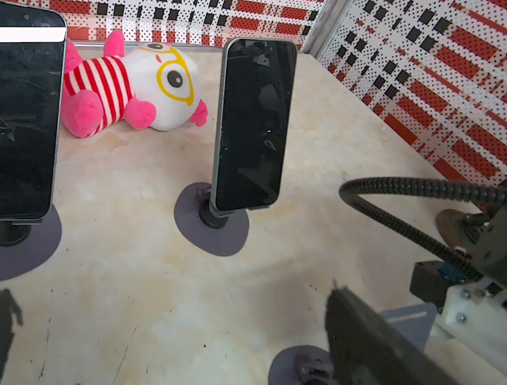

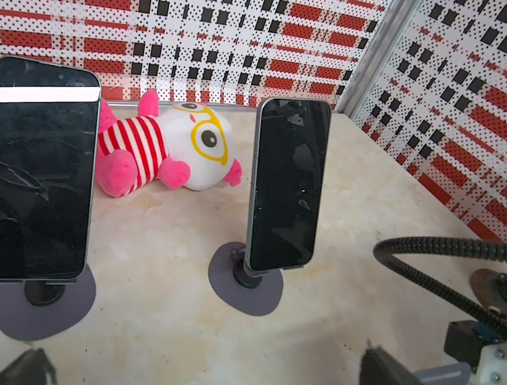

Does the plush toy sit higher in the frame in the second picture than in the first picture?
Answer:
no
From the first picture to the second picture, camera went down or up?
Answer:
up
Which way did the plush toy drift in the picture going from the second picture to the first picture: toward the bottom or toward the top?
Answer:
toward the top
